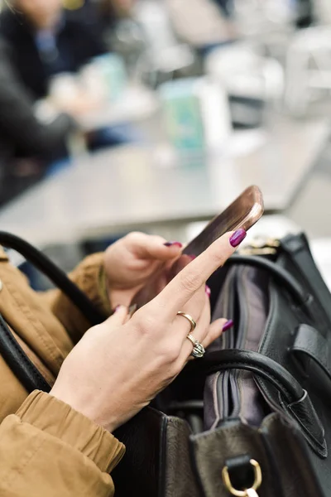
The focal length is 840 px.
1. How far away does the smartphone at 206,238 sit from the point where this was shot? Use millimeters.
715 millimeters.
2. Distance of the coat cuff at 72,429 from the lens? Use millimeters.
632 millimeters.
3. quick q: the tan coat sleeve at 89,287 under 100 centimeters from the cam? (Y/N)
Y.
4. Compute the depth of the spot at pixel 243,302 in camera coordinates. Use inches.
28.4 inches.
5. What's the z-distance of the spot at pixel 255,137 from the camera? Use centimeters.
121.1 centimeters.
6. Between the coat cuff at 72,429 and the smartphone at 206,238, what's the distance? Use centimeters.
19.6 centimeters.
